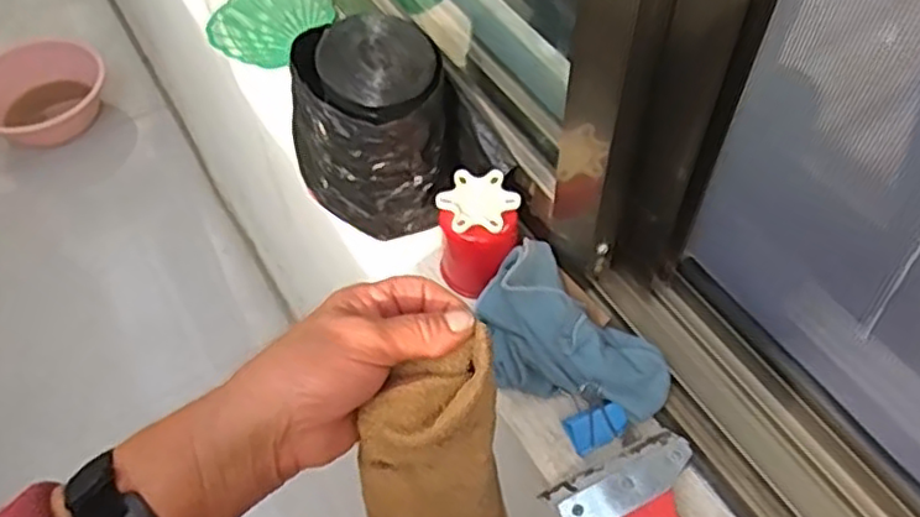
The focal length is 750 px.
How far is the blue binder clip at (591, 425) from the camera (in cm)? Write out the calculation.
Endpoints: (570, 440), (624, 410)
True span ≈ 4.0 cm
Span in the image = √((624 − 570)² + (440 − 410)²) = 62 px
Distance = focal length × true span / span in the image = 750 × 4.0 / 62 = 48.4 cm
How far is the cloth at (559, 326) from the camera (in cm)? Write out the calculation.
Endpoints: (498, 270), (651, 417)
True span ≈ 14.2 cm
Span in the image = √((651 − 498)² + (417 − 270)²) = 212 px
Distance = focal length × true span / span in the image = 750 × 14.2 / 212 = 50.2 cm
